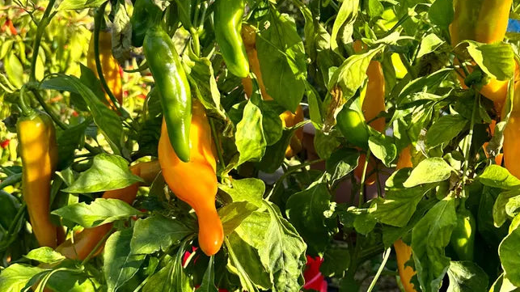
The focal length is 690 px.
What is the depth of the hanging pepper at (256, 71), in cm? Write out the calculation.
Edge pixels: (241, 35), (302, 138)
Actual size ≈ 13.6 cm
Size in the image = sqrt((302 - 241)^2 + (138 - 35)^2) = 120 px
Distance = focal length * actual size / size in the image = 690 * 13.6 / 120 = 78.2 cm
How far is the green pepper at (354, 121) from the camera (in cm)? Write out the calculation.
Edge pixels: (347, 103), (363, 149)
Actual size ≈ 4.8 cm
Size in the image = sqrt((363 - 347)^2 + (149 - 103)^2) = 49 px
Distance = focal length * actual size / size in the image = 690 * 4.8 / 49 = 67.6 cm
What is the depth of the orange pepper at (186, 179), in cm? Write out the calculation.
Edge pixels: (194, 102), (214, 255)
Actual size ≈ 14.6 cm
Size in the image = sqrt((214 - 194)^2 + (255 - 102)^2) = 154 px
Distance = focal length * actual size / size in the image = 690 * 14.6 / 154 = 65.4 cm
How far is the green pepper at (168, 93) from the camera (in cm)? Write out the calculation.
Edge pixels: (151, 26), (189, 159)
Actual size ≈ 11.8 cm
Size in the image = sqrt((189 - 151)^2 + (159 - 26)^2) = 138 px
Distance = focal length * actual size / size in the image = 690 * 11.8 / 138 = 59.0 cm
